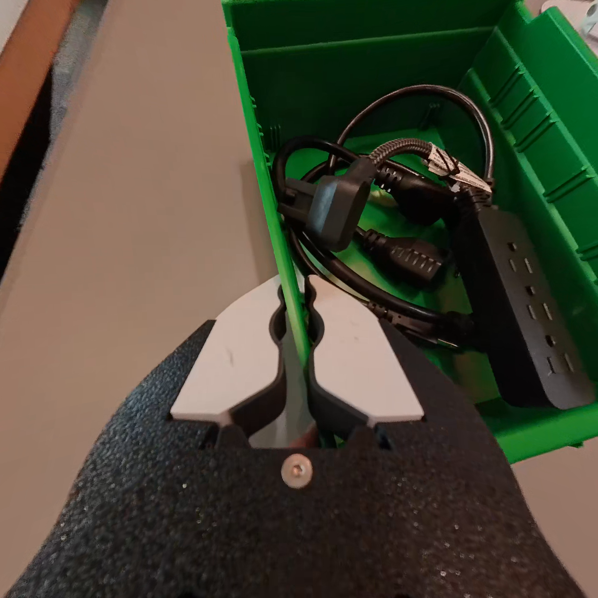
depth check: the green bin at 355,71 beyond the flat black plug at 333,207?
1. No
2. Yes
2. Yes
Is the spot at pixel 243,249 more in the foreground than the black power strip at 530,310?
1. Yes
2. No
2. No
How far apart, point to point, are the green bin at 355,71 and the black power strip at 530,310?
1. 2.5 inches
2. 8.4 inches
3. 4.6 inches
2. 8.4 inches
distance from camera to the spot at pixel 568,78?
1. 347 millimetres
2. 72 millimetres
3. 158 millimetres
3. 158 millimetres
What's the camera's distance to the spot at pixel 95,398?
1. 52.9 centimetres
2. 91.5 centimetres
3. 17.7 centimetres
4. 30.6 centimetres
3. 17.7 centimetres
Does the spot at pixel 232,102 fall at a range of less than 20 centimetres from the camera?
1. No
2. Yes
1. No
